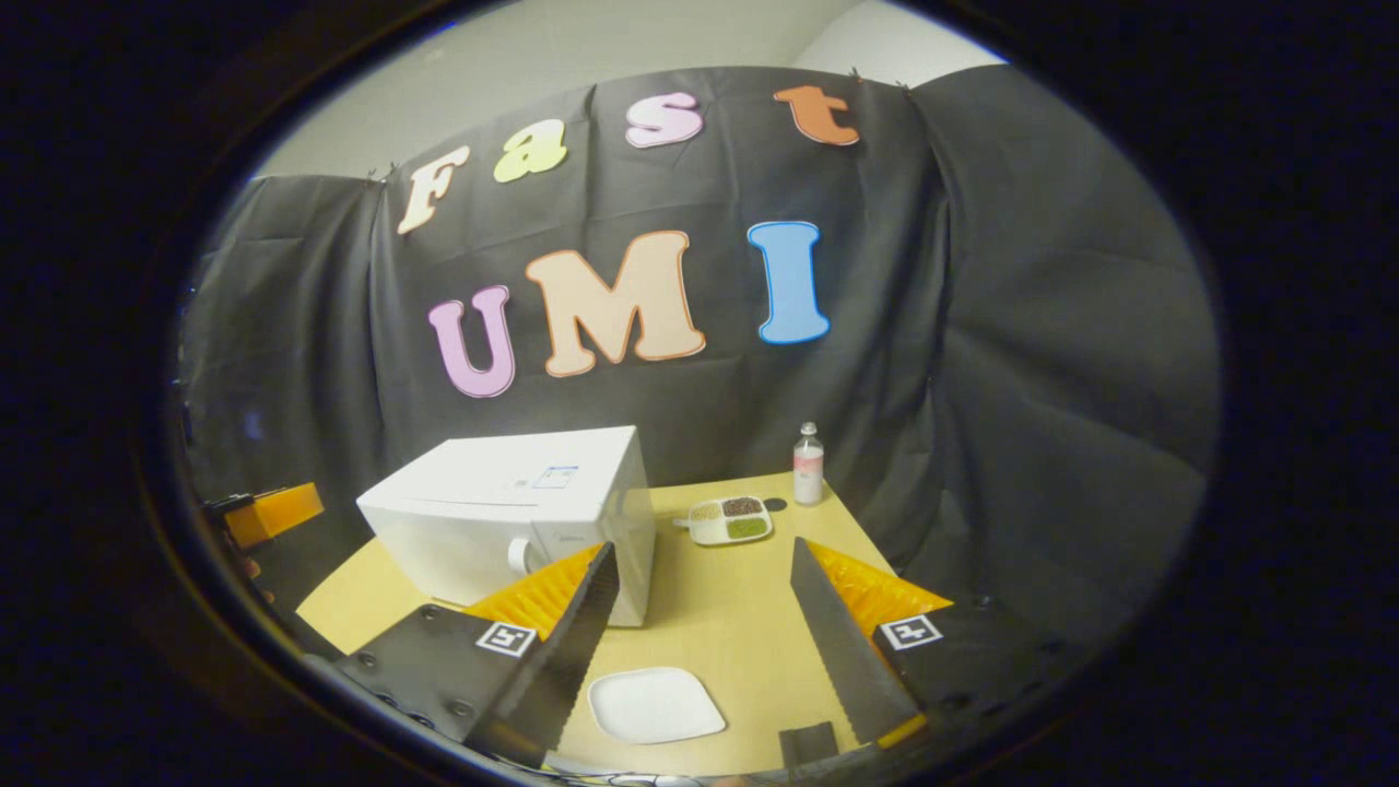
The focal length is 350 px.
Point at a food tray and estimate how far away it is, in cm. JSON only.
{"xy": [731, 520], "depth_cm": 65.6}
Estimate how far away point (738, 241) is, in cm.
67.9
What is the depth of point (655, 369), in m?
0.76
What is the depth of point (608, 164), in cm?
63.0
